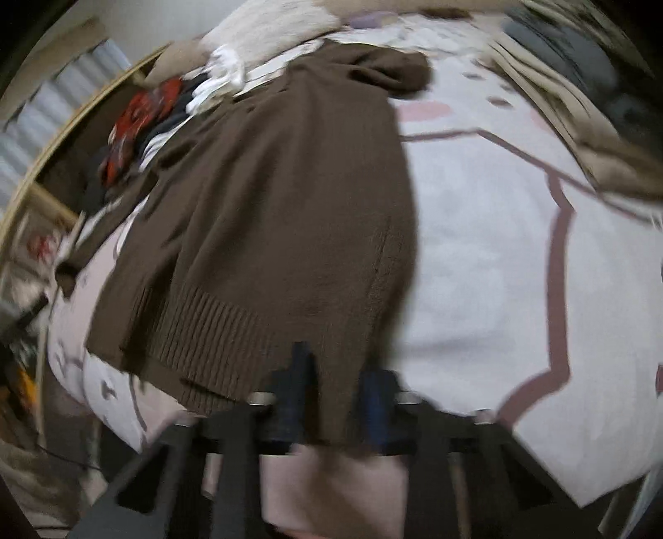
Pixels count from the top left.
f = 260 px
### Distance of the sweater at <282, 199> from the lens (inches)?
6.7 in

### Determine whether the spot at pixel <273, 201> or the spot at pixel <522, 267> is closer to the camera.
The spot at pixel <522, 267>

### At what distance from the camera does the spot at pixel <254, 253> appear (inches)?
6.2 in

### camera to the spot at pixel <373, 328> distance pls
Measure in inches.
4.5 in

